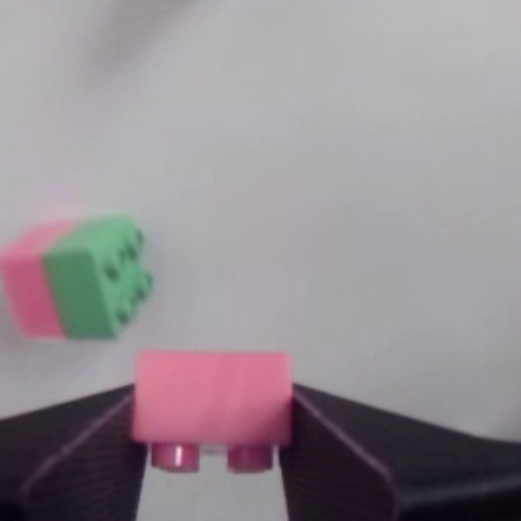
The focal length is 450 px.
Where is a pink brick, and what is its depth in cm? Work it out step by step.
Pixel: (214, 396)
Edge pixels: (211, 444), (213, 354)
Apparent span = sqrt((213 - 211)^2 + (444 - 354)^2) = 90 px
Real span ≈ 1.9 cm
Distance from the camera = focal length * real span / apparent span = 450 * 1.9 / 90 = 9.5 cm
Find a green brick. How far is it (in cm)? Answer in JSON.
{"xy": [98, 278], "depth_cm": 12.8}
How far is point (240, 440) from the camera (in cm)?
8.7
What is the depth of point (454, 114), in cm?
11.8
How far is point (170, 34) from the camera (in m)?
0.126
